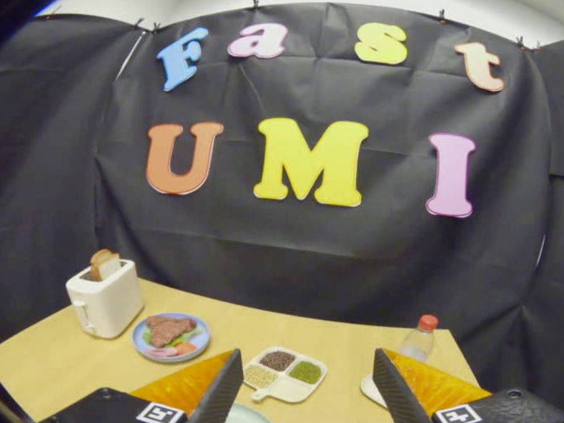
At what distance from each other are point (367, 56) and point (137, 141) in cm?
92.3

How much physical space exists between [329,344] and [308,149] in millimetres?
653

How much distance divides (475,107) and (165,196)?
115.3cm

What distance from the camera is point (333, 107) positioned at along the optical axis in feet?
2.574

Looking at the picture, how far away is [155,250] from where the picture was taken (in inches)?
36.20

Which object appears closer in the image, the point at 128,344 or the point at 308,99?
the point at 128,344

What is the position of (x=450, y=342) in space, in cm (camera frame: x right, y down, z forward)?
(45.1, 40.6, 52.3)

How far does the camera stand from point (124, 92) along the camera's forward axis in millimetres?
889

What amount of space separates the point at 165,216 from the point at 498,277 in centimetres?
121.6

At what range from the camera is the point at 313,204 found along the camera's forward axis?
819 mm

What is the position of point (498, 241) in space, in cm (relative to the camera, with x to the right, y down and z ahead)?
(71.7, 9.8, 65.9)

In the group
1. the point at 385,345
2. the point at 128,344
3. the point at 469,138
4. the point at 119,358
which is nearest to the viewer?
the point at 119,358

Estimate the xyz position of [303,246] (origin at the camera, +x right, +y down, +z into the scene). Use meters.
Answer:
(0.067, 0.128, 0.833)

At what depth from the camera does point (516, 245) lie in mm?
627

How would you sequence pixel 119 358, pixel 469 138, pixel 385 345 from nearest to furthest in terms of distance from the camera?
pixel 119 358, pixel 385 345, pixel 469 138

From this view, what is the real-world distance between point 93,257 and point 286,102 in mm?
767

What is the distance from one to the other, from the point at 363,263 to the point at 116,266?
72.3cm

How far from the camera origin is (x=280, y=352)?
0.523 metres

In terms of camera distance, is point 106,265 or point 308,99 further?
point 308,99

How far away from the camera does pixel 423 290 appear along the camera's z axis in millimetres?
763

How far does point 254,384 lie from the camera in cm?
40.3

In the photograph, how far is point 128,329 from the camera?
532mm

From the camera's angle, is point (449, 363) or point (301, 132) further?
point (301, 132)
